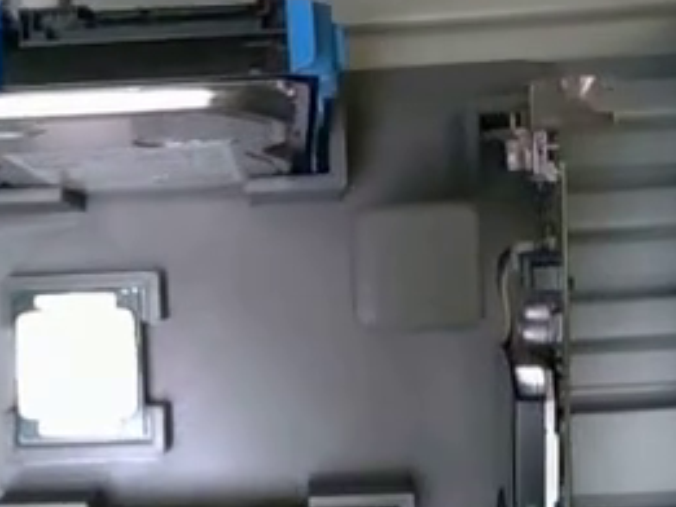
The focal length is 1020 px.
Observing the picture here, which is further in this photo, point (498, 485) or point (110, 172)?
point (498, 485)

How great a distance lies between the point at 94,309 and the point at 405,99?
0.14m

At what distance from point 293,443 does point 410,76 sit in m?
0.14

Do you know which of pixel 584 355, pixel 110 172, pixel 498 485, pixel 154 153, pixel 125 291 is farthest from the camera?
pixel 584 355

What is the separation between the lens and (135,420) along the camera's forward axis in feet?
1.16

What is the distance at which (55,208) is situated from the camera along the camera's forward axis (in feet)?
1.14

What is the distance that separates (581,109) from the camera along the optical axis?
24.4 centimetres

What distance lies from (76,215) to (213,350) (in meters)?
0.07

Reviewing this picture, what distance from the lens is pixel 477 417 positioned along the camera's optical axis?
1.206ft

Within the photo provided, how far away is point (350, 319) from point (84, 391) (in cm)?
9.8

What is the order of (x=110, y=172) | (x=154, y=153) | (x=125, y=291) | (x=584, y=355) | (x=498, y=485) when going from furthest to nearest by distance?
(x=584, y=355) > (x=125, y=291) > (x=498, y=485) > (x=110, y=172) > (x=154, y=153)

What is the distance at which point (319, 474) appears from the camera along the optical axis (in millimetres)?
365

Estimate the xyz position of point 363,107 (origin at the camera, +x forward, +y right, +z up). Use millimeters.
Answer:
(374, 9, 53)

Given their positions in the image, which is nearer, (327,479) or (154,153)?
(154,153)

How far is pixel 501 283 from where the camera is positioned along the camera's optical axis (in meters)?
0.32

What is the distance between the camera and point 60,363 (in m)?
0.35

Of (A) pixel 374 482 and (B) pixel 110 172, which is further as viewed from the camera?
(A) pixel 374 482

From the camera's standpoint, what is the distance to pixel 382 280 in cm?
23.2

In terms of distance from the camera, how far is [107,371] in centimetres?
35.1

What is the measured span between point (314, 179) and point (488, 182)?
0.226 feet

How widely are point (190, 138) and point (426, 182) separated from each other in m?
0.13

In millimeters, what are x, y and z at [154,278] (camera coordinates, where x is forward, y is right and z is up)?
(356, -65, -9)

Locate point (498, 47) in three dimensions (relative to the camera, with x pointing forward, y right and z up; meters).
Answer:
(0.384, 0.058, 0.076)
